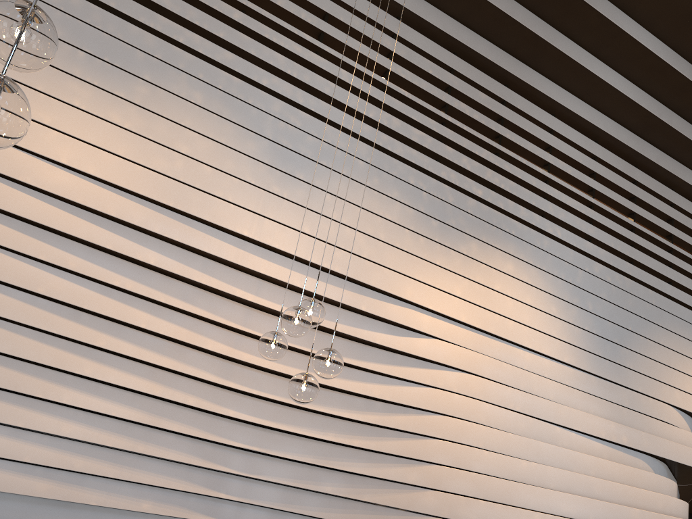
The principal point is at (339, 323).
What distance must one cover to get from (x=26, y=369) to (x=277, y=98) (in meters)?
2.41

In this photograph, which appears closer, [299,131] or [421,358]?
[299,131]

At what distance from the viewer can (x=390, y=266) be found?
4.32 meters

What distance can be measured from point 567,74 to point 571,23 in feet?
1.46

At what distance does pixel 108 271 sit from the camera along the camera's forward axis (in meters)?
3.51

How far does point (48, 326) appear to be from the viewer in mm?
3368

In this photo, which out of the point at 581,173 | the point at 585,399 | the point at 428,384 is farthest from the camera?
the point at 581,173

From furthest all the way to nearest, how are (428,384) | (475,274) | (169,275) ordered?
(475,274) > (428,384) > (169,275)

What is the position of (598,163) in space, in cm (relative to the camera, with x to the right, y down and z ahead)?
(251, -155, 576)

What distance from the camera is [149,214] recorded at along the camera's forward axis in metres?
3.57

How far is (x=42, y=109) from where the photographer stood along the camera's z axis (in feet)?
11.0

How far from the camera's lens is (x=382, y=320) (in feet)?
14.3

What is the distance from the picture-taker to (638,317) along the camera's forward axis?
220 inches

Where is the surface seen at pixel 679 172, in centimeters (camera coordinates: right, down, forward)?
(350, -156, 613)

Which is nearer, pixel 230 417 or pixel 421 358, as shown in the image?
pixel 230 417

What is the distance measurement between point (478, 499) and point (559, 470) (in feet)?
2.23

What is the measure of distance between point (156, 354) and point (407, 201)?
213cm

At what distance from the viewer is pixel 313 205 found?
4.09 meters

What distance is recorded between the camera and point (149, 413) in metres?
3.79

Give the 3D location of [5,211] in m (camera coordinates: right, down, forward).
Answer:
(-1.81, -0.61, 3.24)

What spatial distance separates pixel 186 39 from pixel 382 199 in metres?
1.68

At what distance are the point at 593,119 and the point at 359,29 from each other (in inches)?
97.7
